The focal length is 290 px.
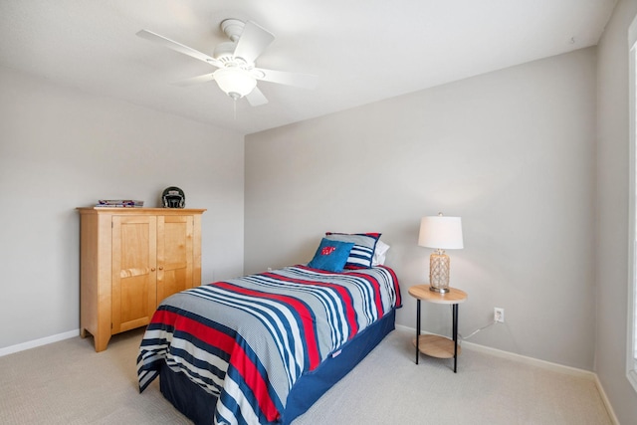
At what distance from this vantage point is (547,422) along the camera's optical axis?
1.78 m

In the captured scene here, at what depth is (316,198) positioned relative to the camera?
3.87 m

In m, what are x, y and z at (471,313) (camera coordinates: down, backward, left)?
(0.93, -2.73, -1.42)

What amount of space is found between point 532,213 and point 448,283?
902 millimetres

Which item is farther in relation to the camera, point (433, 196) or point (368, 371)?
point (433, 196)

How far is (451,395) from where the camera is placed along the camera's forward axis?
2029 mm

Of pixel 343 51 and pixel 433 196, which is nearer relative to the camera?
pixel 343 51

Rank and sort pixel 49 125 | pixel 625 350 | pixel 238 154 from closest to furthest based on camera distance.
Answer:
pixel 625 350
pixel 49 125
pixel 238 154

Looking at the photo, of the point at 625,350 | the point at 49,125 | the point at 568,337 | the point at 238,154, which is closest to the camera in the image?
the point at 625,350

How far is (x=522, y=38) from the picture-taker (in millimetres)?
2146

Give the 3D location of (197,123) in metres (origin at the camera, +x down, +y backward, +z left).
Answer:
(-1.23, -4.09, 1.68)

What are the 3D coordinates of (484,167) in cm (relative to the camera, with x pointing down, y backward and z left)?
(-41, -267, -151)

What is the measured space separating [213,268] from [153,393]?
7.56ft

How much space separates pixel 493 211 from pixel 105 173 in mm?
3938

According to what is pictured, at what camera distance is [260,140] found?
4535 mm

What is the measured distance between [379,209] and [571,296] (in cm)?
179

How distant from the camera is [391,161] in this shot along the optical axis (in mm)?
3242

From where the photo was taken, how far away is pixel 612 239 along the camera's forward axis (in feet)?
6.11

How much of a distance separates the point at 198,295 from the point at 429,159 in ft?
8.01

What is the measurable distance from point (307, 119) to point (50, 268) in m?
3.23

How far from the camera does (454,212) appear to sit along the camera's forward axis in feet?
9.28

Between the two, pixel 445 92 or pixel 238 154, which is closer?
pixel 445 92

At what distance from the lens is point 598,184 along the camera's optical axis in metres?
2.17
